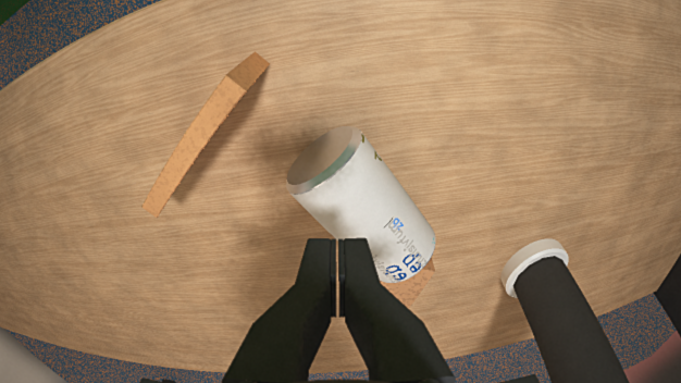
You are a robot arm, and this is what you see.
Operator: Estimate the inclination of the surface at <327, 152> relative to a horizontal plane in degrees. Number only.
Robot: 90
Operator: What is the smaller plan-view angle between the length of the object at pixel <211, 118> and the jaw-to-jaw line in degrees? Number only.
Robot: 46
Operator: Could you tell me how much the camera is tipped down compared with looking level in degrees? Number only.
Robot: 55
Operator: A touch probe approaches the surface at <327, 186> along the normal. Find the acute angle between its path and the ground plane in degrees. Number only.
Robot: 86
